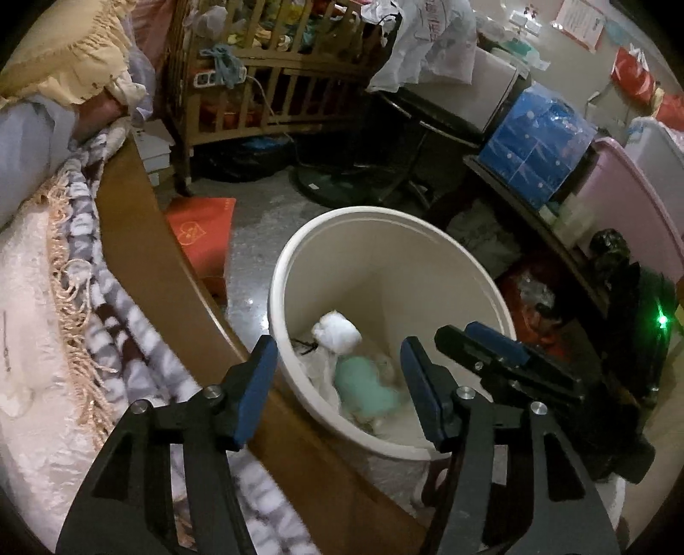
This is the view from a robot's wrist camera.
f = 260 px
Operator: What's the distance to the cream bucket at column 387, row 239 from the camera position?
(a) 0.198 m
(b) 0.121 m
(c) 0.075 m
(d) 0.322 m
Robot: (d) 0.322 m
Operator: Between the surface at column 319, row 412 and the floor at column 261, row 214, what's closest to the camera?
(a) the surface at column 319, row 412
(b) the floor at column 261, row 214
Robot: (a) the surface at column 319, row 412
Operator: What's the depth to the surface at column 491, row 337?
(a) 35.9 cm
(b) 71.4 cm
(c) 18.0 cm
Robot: (c) 18.0 cm
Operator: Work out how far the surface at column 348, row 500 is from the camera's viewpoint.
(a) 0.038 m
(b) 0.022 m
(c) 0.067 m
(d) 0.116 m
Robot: (d) 0.116 m
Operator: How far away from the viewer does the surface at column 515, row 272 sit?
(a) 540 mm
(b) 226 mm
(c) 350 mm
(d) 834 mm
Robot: (d) 834 mm
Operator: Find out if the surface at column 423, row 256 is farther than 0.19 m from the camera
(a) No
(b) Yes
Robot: (b) Yes
